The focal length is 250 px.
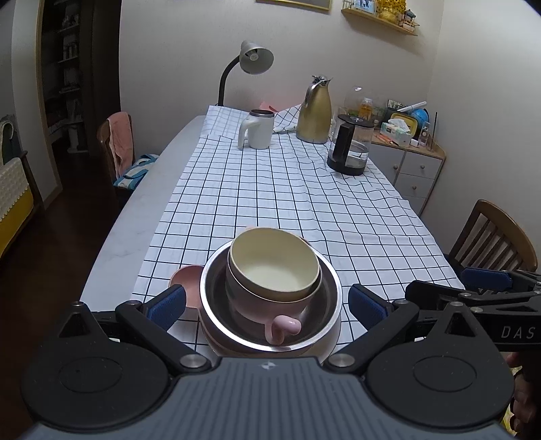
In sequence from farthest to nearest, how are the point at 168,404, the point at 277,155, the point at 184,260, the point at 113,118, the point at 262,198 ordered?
the point at 113,118 → the point at 277,155 → the point at 262,198 → the point at 184,260 → the point at 168,404

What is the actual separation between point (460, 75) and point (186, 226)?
1.54m

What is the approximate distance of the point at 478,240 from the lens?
88.8 centimetres

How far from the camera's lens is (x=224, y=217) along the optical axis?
1.820ft

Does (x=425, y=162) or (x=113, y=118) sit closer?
(x=113, y=118)

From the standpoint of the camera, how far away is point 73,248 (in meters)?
1.32

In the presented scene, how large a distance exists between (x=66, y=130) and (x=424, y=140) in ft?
12.86

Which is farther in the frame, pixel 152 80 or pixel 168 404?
pixel 152 80

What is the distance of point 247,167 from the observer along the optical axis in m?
0.76

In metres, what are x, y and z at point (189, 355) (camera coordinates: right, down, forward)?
(-0.021, 0.036, 0.061)

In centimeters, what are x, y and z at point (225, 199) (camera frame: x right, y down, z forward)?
(-10.3, -6.4, 61.4)

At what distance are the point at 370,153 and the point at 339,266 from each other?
86.5 cm

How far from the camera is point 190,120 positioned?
1.29 m

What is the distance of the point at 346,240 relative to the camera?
539mm

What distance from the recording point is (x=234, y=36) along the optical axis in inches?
40.49

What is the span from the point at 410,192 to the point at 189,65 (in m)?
1.41

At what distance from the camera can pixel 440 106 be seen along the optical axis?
1.13 m

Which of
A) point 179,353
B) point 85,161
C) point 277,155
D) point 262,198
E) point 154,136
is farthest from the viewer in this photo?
point 85,161

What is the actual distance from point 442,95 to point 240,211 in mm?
1419

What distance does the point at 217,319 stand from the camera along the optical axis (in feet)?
0.93

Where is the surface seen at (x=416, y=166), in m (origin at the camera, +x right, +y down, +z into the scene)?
(0.811, -0.323, 1.185)

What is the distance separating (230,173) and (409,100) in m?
1.29

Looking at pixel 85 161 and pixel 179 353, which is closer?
pixel 179 353
